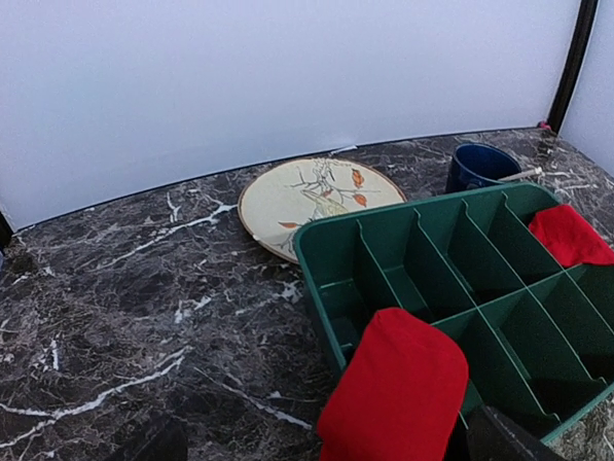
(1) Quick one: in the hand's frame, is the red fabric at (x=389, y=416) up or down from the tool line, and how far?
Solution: Shift 8.0 centimeters down.
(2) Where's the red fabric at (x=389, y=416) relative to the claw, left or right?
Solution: The answer is right.
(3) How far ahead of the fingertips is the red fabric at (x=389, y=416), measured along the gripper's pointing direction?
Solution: Around 6.9 centimeters to go.
